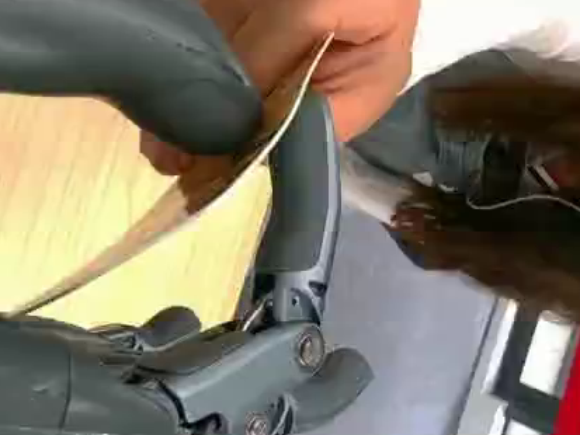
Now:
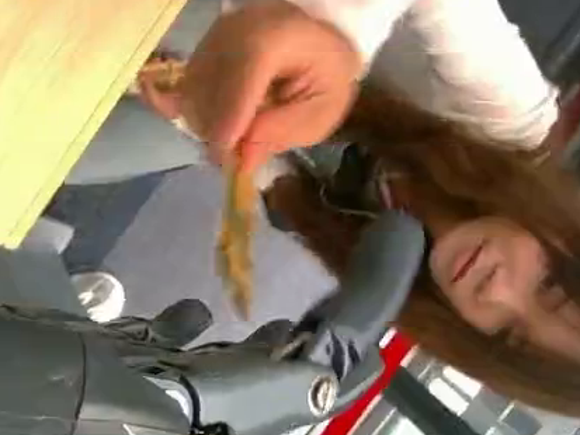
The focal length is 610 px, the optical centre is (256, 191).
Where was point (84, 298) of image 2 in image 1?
hidden
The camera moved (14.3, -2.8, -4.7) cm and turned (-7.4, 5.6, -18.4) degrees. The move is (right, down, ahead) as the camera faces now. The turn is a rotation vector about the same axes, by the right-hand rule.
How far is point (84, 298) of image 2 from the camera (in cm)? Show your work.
Match in image 1: hidden, so can't triangulate
Depth ≈ 195.4 cm
